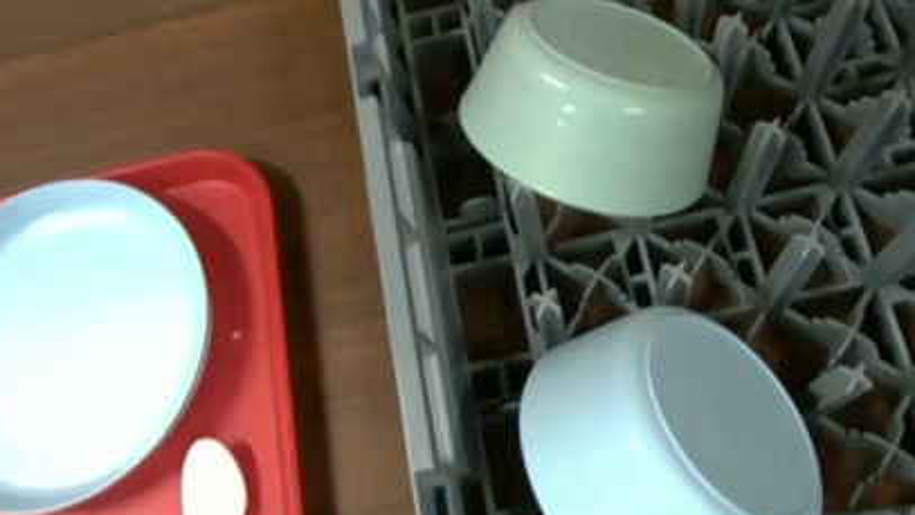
the green bowl seen at 594,109 - width: 103 mm.
nearer to lens (the green bowl seen at 594,109 / the blue bowl seen at 668,466): The blue bowl.
